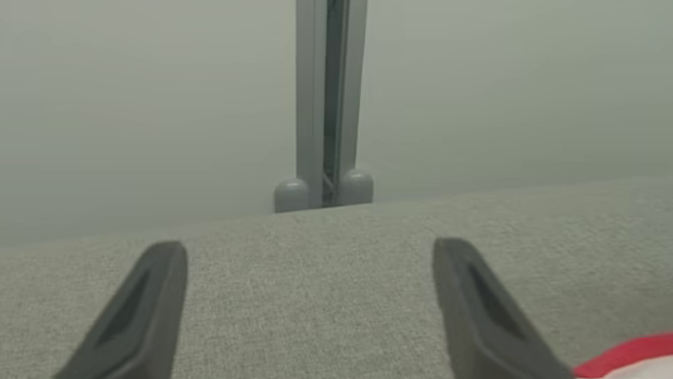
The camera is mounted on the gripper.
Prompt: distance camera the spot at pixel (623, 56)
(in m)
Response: 0.712 meters.

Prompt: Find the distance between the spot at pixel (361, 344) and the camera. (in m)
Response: I'd estimate 0.284 meters.

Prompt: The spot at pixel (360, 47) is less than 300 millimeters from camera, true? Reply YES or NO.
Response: NO.

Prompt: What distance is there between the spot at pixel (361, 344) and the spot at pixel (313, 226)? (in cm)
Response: Straight line: 12.8 centimeters.

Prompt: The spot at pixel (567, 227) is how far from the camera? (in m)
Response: I'd estimate 0.390 meters.

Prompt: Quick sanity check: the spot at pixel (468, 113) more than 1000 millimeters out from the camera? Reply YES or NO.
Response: NO.

